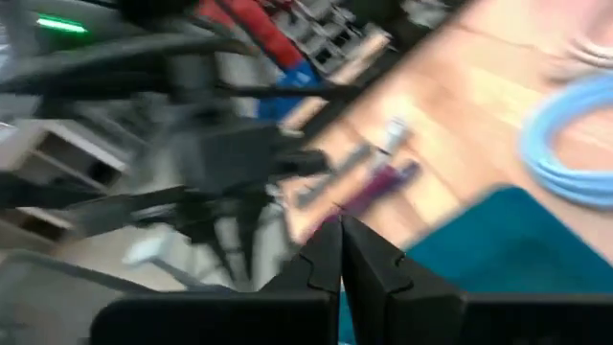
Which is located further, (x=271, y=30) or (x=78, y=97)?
(x=271, y=30)

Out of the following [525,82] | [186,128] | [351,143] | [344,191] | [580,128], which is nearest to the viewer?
[186,128]

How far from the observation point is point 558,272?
243mm

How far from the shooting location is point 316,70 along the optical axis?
2.31 meters

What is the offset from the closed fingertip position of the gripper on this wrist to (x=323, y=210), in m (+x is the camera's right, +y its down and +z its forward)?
(0.013, 0.037, 0.383)

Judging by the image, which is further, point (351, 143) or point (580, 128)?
point (351, 143)

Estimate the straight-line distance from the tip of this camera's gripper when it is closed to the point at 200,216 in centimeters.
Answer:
13.1

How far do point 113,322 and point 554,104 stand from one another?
40.5cm

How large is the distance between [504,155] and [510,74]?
13.0 centimetres

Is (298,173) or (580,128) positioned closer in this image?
(298,173)

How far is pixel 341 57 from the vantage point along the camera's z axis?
2194 mm

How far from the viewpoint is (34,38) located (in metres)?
0.15

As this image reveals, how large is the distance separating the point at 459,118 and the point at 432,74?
12.8 cm

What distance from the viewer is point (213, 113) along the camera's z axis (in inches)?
8.21

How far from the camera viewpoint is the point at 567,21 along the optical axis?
1.243 ft

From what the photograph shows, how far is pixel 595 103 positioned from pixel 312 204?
0.37 meters

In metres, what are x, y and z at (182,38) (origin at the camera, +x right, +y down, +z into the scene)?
(-0.083, -0.090, 0.204)

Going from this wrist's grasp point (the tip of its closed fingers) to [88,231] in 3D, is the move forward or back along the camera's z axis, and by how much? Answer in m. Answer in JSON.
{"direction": "forward", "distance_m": 0.068}

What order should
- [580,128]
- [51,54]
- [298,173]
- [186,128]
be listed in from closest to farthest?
1. [51,54]
2. [186,128]
3. [298,173]
4. [580,128]

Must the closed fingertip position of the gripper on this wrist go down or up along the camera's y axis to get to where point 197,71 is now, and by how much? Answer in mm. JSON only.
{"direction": "up", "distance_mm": 89}

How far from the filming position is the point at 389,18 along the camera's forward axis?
54.7 cm

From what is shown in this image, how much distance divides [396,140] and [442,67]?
0.15 meters

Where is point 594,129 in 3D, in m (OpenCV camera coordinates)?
(0.267, -0.042, 0.287)

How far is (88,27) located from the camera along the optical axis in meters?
0.17

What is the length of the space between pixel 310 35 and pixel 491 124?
1973 mm

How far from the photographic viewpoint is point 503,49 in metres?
0.42

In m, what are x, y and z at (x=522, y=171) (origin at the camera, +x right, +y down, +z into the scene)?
(0.217, -0.004, 0.311)
